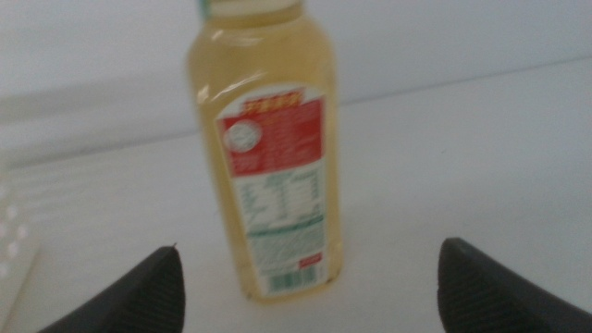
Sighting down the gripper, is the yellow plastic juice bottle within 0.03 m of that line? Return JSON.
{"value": false}
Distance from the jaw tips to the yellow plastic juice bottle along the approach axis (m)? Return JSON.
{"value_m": 0.063}
